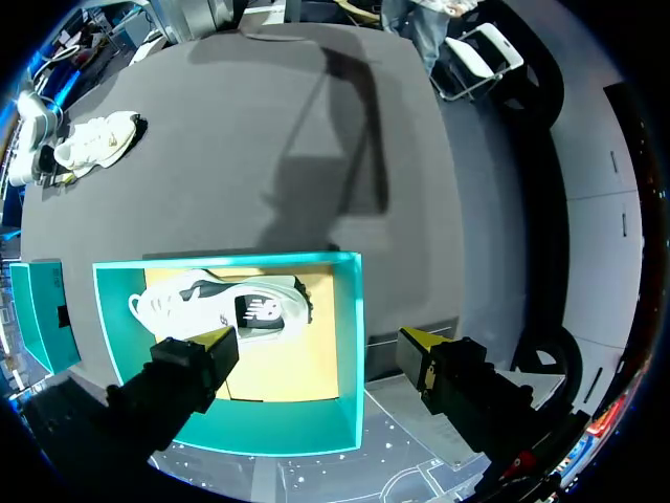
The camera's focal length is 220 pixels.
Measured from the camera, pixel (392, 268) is 38.5 cm away.
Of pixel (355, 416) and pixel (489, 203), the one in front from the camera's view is pixel (355, 416).
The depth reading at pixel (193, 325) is 24.7 cm.
